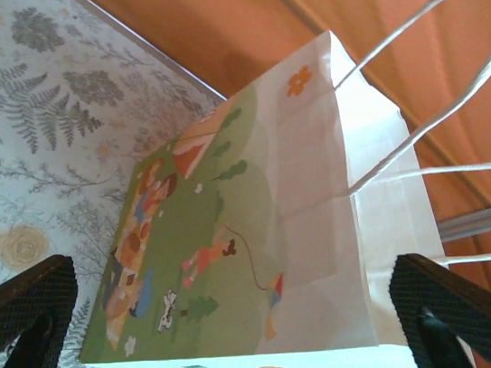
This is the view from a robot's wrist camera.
Measured left/right from the fingertips, the bag at pixel x=269, y=221 sits 0.9 in to the right.
The approach depth from the fingertips to the bag at pixel x=269, y=221 is about 4.0 in.
